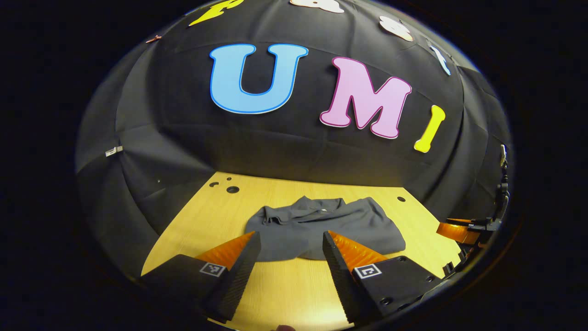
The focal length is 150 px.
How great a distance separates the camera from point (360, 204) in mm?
540

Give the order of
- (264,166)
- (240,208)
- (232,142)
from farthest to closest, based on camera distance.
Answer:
(264,166), (232,142), (240,208)

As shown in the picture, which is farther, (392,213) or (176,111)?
(392,213)

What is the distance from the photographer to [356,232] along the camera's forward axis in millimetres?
418

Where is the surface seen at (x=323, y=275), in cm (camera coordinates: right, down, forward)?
(7.5, 29.6, 26.7)

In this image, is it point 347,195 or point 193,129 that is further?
point 347,195

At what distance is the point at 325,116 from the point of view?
478mm

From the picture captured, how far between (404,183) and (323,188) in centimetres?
53.5

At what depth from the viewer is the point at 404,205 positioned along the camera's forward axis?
56.8 cm

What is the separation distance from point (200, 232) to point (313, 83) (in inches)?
24.61

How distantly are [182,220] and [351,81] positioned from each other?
2.475ft

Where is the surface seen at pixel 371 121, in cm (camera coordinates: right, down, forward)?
(29.9, -20.9, 47.5)

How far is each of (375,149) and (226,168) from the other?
26.57 inches

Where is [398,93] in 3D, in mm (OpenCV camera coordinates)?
(414, -338, 389)

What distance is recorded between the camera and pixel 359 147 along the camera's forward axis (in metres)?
0.56

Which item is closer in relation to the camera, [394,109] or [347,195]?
[394,109]

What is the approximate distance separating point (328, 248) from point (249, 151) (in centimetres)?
53.3

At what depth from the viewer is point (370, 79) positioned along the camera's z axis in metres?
0.37

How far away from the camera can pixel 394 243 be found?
0.34 metres

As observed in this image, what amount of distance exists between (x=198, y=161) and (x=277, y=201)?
431 millimetres

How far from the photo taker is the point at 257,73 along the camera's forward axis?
376mm

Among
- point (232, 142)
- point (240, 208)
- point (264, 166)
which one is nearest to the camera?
point (240, 208)

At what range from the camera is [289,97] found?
0.44 meters
